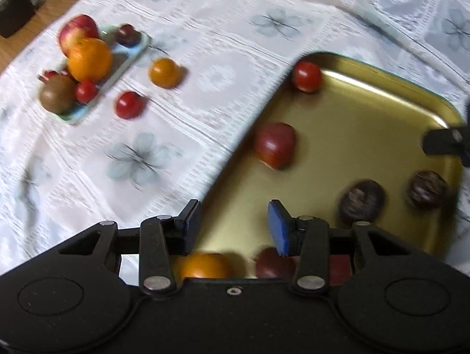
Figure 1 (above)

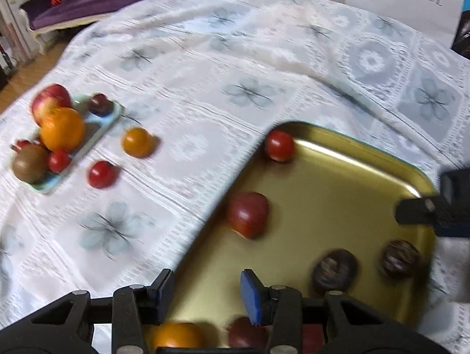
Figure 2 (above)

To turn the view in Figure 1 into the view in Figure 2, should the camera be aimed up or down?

Up

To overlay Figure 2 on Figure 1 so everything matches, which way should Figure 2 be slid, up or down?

Up

